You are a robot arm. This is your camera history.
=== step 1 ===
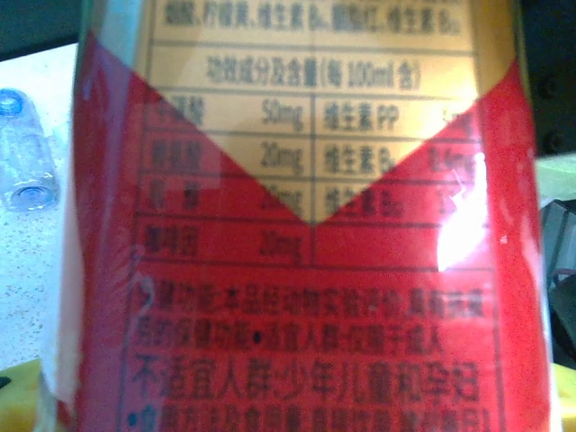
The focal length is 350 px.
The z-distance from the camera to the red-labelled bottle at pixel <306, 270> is 2 inches.
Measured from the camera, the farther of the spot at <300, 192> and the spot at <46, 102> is the spot at <46, 102>.
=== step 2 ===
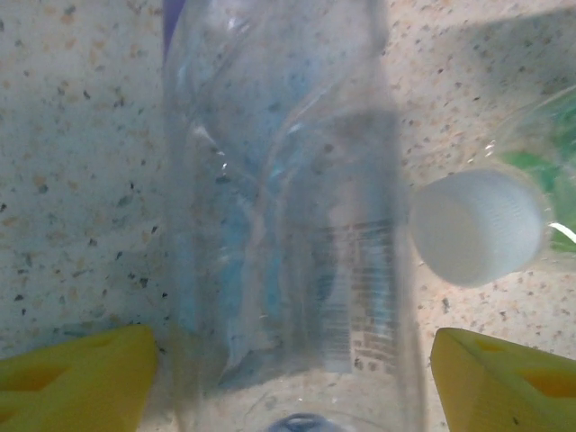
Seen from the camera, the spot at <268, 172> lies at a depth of 5 inches.
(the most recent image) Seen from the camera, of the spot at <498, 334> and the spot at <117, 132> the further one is the spot at <498, 334>.
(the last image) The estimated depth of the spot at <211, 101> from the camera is 4 inches.
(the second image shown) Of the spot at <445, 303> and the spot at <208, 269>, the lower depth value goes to the spot at <208, 269>.
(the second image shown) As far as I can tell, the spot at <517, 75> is 6 inches from the camera.
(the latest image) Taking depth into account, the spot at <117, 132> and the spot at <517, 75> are 7 inches apart.
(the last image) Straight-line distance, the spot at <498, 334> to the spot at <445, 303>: 1 inch.
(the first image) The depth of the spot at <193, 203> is 2 inches.
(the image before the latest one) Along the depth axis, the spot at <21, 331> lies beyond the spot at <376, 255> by 10 inches.
